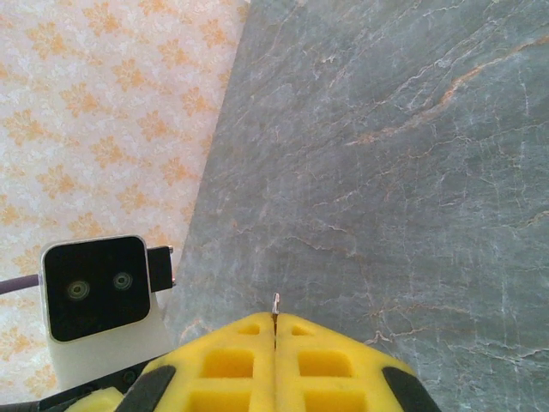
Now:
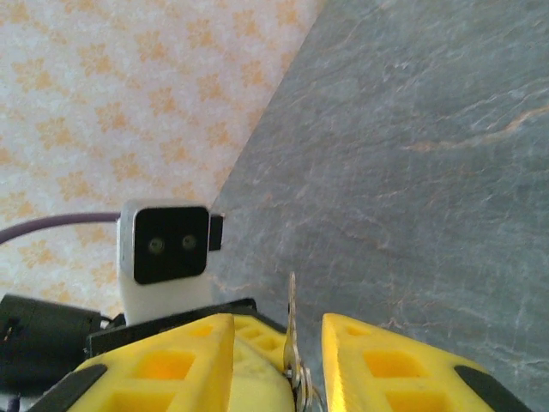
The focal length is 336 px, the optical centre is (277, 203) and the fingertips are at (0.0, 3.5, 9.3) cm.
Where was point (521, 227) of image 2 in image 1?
[482, 203]
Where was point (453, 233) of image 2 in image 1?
[416, 224]
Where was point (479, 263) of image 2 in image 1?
[450, 252]
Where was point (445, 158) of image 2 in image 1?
[391, 145]
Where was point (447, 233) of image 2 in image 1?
[410, 226]
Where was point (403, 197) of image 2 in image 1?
[360, 196]
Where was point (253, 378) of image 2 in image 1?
out of view
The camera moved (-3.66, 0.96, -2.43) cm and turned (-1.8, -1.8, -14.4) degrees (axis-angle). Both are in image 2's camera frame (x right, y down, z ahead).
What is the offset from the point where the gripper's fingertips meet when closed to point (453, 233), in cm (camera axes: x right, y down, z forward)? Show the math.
In image 1: (416, 224)
Lens distortion: small
With the camera's turn undone = (416, 224) rotated by (1.8, 1.8, 14.4) degrees = (420, 249)
Parallax in x = 420 − 453 = -33 px
Pixels from centre = 420 − 277 = 143 px
Depth = (focal length × move right − pixels from centre × move ahead) / parallax = (336 × (-3.66) − 143 × (-2.43)) / (-33) = (-1229.76 − (-347.49)) / (-33) = -882.27 / (-33) = 26.7 cm
Right of the camera = (x − centre x) × depth / focal length = (453 − 277) × 26.7 / 336 = 14.0 cm
Down from the camera = (y − centre y) × depth / focal length = (233 − 203) × 26.7 / 336 = 2.4 cm
Offset = (right, down, depth) − fingertips = (14.0, 2.4, 26.7) − (0.0, 3.5, 9.3) = (14.0, -1.1, 17.4) cm
Would the fingertips close on that exact spot? no
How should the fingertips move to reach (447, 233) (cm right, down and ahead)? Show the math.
In image 1: (410, 226)
Lens distortion: small
With the camera's turn undone = (410, 226) rotated by (1.8, 1.8, 14.4) degrees = (413, 250)
Parallax in x = 413 − 447 = -34 px
Pixels from centre = 413 − 277 = 136 px
Depth = (focal length × move right − pixels from centre × move ahead) / parallax = (336 × (-3.66) − 136 × (-2.43)) / (-34) = (-1229.76 − (-330.48)) / (-34) = -899.28 / (-34) = 26.4 cm
Right of the camera = (x − centre x) × depth / focal length = (447 − 277) × 26.4 / 336 = 13.4 cm
Down from the camera = (y − centre y) × depth / focal length = (233 − 203) × 26.4 / 336 = 2.4 cm
Offset = (right, down, depth) − fingertips = (13.4, 2.4, 26.4) − (0.0, 3.5, 9.3) = (13.4, -1.1, 17.1) cm
Would the fingertips close on that exact spot? no
